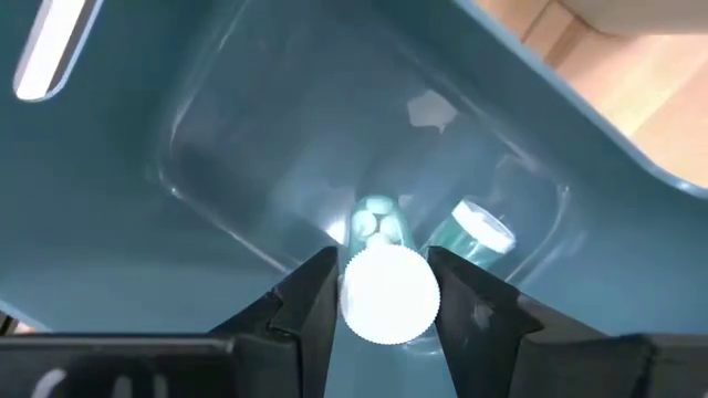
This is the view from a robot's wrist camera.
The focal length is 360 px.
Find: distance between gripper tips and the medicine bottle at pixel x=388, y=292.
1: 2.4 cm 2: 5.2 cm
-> 1
